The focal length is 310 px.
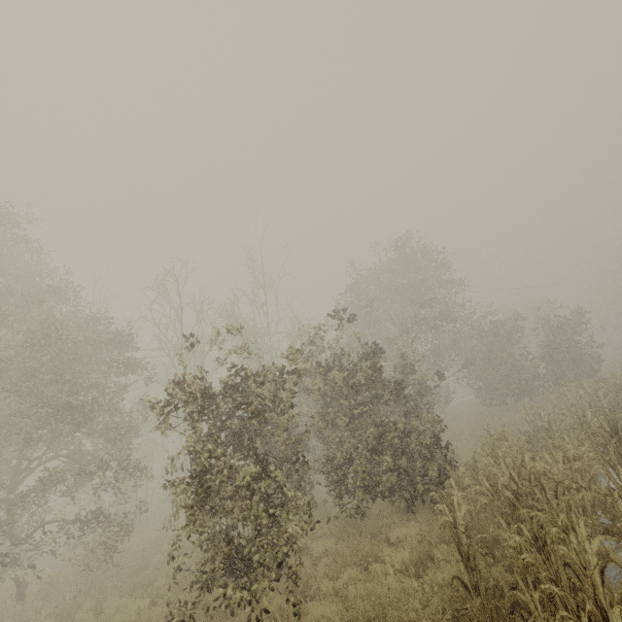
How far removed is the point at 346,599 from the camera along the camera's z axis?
6102mm

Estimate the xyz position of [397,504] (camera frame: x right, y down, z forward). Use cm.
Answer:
(252, 561, 900)

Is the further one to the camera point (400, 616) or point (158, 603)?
point (158, 603)

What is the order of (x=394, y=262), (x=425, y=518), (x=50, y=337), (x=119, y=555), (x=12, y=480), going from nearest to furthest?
(x=425, y=518), (x=50, y=337), (x=12, y=480), (x=119, y=555), (x=394, y=262)

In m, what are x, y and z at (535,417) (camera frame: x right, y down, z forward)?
(9.44, 4.46, 13.05)

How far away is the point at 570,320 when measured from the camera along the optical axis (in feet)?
67.2

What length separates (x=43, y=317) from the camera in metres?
13.4

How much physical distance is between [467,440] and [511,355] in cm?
859

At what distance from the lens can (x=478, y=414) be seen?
2347 centimetres

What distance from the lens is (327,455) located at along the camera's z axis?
1002 centimetres

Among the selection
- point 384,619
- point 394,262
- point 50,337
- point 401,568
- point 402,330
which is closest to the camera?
point 384,619

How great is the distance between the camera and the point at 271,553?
5.36m

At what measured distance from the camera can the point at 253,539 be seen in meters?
6.02

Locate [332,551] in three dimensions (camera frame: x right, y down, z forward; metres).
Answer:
(0.56, 6.14, 7.94)

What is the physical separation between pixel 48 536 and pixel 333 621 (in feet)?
34.5

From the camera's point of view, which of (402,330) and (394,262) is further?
(394,262)

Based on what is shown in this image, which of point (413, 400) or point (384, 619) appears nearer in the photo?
point (384, 619)

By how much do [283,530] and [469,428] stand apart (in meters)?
16.5

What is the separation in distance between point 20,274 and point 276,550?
16.9 metres

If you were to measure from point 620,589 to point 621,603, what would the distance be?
0.16 metres

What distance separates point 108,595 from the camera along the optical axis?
28.7ft

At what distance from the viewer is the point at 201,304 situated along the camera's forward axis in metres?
15.0

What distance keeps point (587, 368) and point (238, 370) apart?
2443 centimetres
